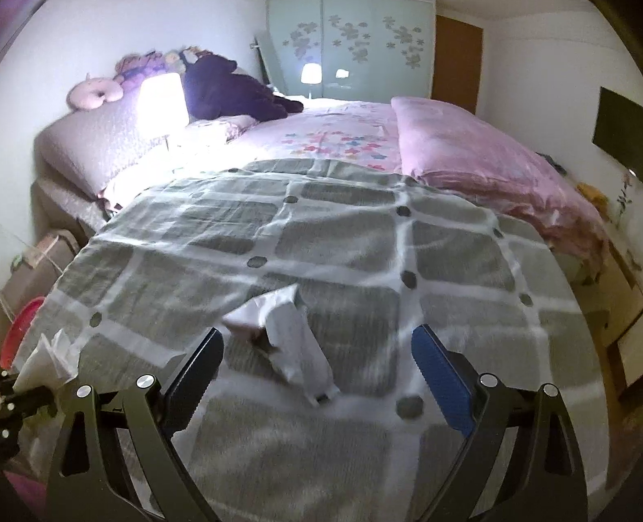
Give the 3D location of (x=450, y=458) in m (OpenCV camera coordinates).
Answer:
(0.073, 0.111, 0.094)

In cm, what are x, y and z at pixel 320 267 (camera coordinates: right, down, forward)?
(-0.1, 0.5, 20.1)

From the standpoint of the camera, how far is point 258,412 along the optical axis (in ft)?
0.39

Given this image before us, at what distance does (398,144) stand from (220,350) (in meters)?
0.98

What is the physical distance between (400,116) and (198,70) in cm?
119.5

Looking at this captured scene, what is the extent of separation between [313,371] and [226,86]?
1541 mm

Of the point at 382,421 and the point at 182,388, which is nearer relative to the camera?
the point at 182,388

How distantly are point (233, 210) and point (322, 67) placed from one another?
349.1 cm

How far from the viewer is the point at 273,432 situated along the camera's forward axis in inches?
4.39

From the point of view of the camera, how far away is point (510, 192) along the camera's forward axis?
47.0cm

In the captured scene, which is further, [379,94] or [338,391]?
[379,94]

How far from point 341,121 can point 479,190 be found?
926 mm

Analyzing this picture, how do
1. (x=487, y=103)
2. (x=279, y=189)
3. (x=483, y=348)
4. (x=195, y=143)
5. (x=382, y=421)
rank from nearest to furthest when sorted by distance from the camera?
(x=382, y=421), (x=483, y=348), (x=279, y=189), (x=195, y=143), (x=487, y=103)

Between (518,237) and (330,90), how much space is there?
11.427 ft

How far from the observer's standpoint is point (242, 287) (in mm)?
183

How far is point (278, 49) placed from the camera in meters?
2.48

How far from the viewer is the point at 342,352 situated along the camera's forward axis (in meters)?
0.15

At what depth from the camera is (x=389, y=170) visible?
683 millimetres

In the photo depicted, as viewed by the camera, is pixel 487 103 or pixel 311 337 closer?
pixel 311 337

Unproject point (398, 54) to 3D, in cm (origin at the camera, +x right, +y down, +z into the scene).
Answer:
(101.8, -269.0, 232.2)

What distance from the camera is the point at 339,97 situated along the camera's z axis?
2909 mm

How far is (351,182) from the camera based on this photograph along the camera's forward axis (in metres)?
0.33

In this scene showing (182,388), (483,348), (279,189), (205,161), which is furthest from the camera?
(205,161)
